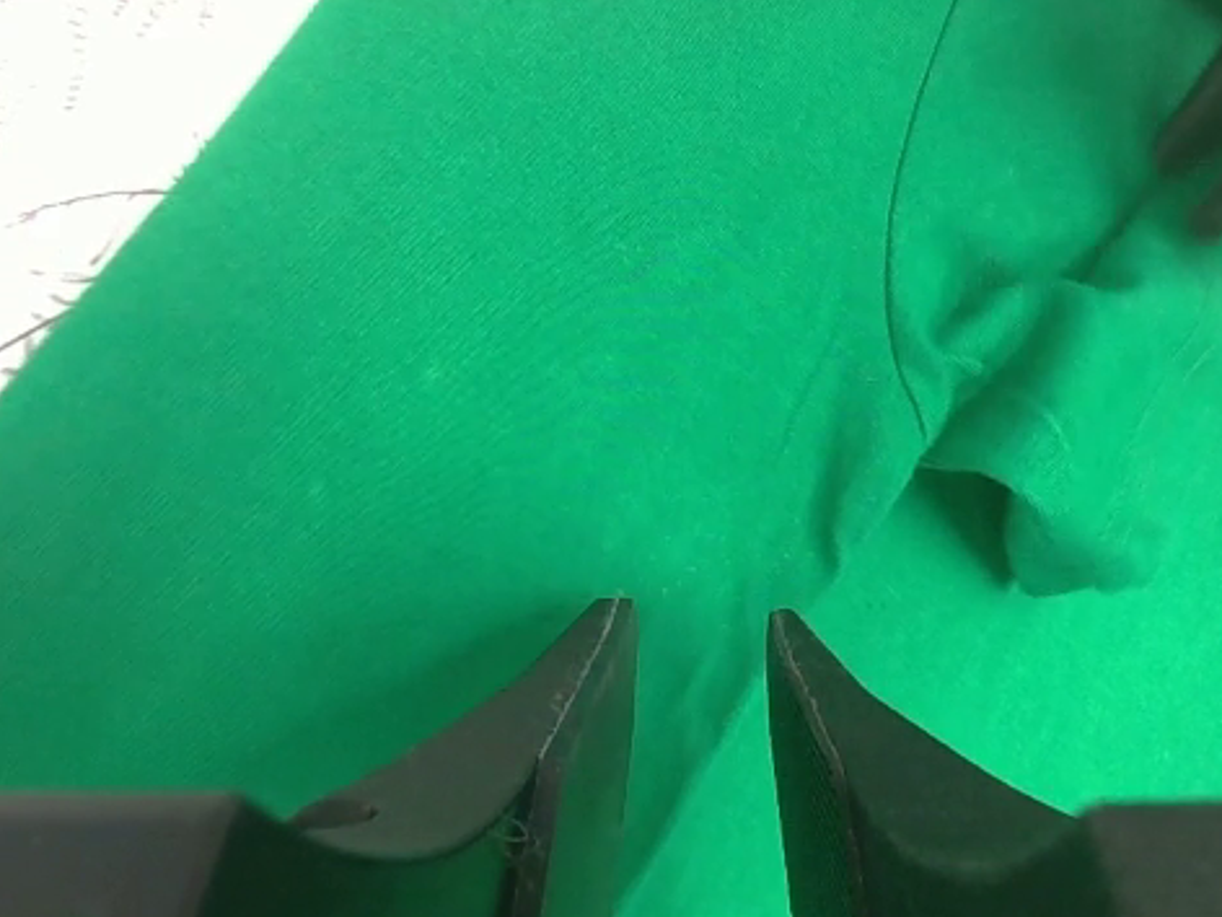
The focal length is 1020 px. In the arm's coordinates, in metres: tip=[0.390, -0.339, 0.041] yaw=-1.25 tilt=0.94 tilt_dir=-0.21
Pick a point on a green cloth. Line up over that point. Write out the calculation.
Green cloth: pixel (666, 229)
Where the gripper would land: (626, 604)
Error right in the picture ≈ 0.005 m
Error up in the picture ≈ 0.059 m
Picture right, in the arm's axes = (cos(yaw), sin(yaw)) = (cos(-1.25), sin(-1.25)) = (0.315, -0.949)
Picture up, in the arm's axes = (-sin(yaw), cos(yaw)) = (0.949, 0.315)
Move = error right · picture right + error up · picture up = 0.005 · (0.315, -0.949) + 0.059 · (0.949, 0.315) = (0.058, 0.014) m
Goal = tip + move = (0.390, -0.339) + (0.058, 0.014) = (0.448, -0.325) m
Distance to move = √(0.058² + 0.014²) = 0.060 m
Lined up before moving (within 0.02 m)? 0.060 ≥ 0.02, so no
